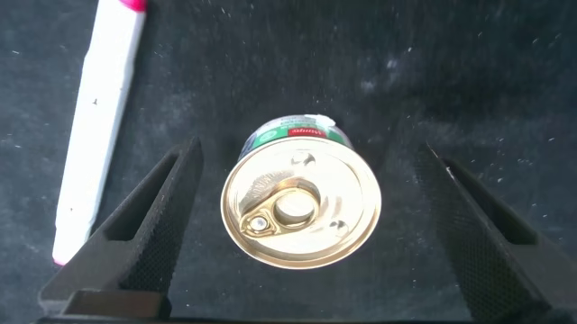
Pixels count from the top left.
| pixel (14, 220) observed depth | 0.17 metres. |
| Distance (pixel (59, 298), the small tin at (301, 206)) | 0.08 metres. |
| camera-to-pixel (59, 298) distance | 0.07 metres. |
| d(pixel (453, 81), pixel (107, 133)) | 0.16 metres. |
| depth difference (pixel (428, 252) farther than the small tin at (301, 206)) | 0.06 metres. |
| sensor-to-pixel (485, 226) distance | 0.08 metres. |
